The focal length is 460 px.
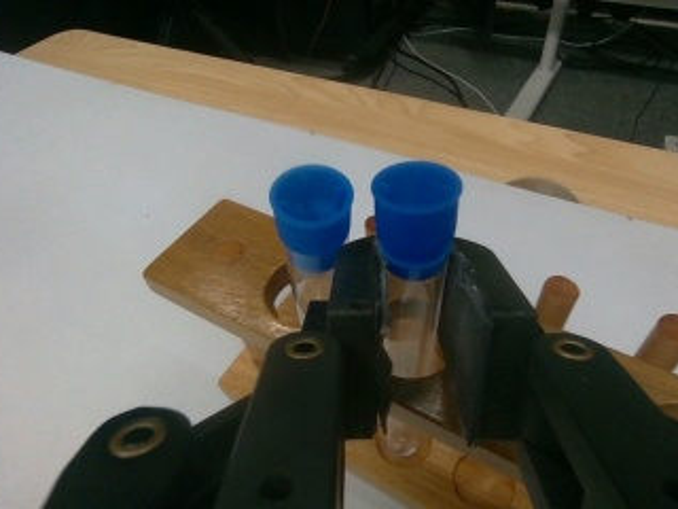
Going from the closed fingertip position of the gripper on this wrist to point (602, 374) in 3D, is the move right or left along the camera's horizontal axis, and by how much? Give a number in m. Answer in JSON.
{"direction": "right", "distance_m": 0.021}

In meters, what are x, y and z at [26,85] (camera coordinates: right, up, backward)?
(-0.268, 0.145, -0.410)

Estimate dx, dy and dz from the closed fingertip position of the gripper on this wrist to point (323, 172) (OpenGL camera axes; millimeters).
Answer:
(-18, 22, 24)

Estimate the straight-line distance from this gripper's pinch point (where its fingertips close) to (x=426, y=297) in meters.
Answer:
0.031

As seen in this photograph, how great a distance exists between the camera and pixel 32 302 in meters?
0.245

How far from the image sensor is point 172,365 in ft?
0.691

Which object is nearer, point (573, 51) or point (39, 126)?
point (39, 126)

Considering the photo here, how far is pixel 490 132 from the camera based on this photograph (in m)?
0.331

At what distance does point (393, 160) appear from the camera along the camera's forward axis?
28.8cm

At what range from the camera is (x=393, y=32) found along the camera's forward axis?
66.49 inches

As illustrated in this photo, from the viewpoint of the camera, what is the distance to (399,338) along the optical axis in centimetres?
8.5

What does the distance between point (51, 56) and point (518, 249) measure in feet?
1.682

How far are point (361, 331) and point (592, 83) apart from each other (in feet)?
5.527

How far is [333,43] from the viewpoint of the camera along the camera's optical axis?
1.487m

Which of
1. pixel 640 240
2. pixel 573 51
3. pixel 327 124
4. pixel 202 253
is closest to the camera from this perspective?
pixel 202 253

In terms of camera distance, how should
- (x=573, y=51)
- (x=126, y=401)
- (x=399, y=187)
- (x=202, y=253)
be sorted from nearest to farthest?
(x=399, y=187) → (x=202, y=253) → (x=126, y=401) → (x=573, y=51)

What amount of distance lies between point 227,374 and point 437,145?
0.221 metres

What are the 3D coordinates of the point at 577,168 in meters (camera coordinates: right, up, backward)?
(0.158, 0.057, -0.295)

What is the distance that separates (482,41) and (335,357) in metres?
1.911

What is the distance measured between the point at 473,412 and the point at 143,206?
0.260 m

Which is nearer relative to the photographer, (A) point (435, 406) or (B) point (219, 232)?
(A) point (435, 406)

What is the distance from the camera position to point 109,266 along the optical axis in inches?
10.10

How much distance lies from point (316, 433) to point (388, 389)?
0.033 meters

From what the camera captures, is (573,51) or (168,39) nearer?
(168,39)

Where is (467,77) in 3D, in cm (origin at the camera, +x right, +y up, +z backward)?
(44.1, 60.7, -155.1)

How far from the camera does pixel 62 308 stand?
0.240 m

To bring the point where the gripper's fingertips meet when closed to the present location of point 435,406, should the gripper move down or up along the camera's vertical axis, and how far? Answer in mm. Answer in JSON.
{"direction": "down", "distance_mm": 21}
